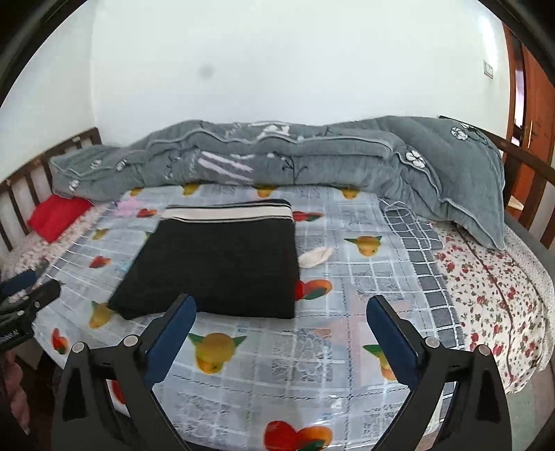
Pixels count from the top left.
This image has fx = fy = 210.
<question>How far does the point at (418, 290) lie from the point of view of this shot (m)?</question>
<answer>It's about 0.305 m away.</answer>
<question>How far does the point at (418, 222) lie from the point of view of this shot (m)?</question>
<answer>It's about 0.473 m away.</answer>
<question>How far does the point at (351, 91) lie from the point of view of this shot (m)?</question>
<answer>It's about 0.656 m away.</answer>
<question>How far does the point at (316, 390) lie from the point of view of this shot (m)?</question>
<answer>It's about 0.207 m away.</answer>
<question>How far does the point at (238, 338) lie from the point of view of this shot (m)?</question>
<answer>It's about 0.263 m away.</answer>
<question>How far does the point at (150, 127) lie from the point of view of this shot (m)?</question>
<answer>It's about 0.819 m away.</answer>
